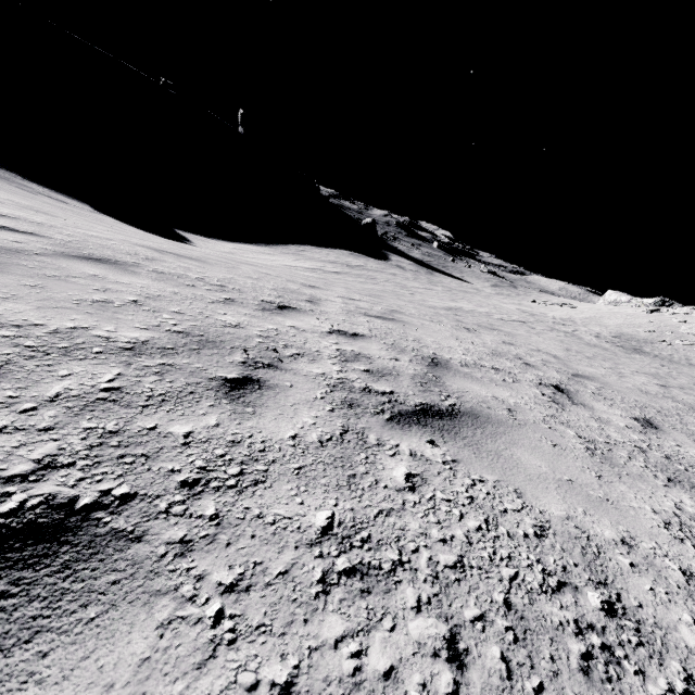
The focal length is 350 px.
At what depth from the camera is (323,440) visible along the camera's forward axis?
1.81 meters

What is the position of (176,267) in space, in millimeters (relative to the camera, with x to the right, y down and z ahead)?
(-2509, -1171, 5098)

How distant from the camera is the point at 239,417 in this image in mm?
1770

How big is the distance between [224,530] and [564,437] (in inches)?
119

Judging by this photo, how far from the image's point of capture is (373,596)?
105 cm

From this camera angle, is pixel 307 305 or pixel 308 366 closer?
pixel 308 366

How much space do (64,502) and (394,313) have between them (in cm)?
726

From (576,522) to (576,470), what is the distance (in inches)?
30.0

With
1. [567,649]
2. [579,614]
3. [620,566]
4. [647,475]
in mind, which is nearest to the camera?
[567,649]

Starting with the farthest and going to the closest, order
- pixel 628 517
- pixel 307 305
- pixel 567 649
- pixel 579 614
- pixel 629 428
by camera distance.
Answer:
pixel 307 305
pixel 629 428
pixel 628 517
pixel 579 614
pixel 567 649

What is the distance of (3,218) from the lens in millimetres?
4500

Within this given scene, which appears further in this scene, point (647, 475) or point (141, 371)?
point (647, 475)

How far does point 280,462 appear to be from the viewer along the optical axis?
1530mm

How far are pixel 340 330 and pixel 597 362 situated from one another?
933 centimetres

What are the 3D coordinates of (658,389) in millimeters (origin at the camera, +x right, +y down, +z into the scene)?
(7267, 977, 8117)

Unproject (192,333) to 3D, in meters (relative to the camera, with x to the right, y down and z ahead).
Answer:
(-1.18, -0.10, 2.64)

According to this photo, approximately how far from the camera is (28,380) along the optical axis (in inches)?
58.9

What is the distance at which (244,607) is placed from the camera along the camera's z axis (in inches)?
35.9

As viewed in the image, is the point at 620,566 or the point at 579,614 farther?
the point at 620,566

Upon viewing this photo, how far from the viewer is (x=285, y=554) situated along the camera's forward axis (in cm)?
110

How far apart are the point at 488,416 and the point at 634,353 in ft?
63.7

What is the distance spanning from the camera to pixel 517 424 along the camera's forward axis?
3.01 m

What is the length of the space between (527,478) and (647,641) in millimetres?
906
